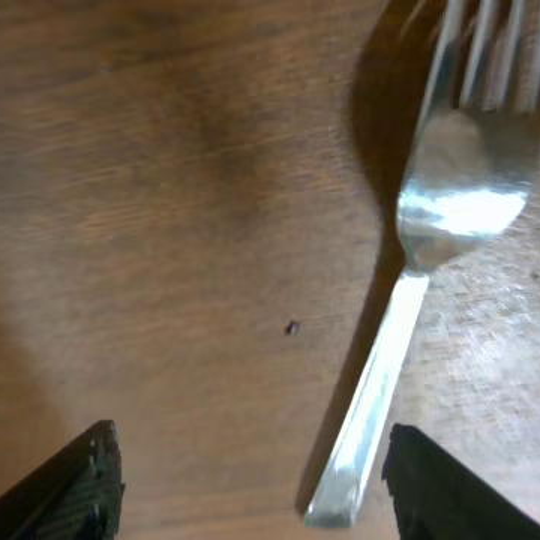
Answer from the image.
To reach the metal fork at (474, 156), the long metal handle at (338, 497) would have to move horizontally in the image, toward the right.
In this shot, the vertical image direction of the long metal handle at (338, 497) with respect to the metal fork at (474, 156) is down.
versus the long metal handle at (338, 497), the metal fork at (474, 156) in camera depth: closer
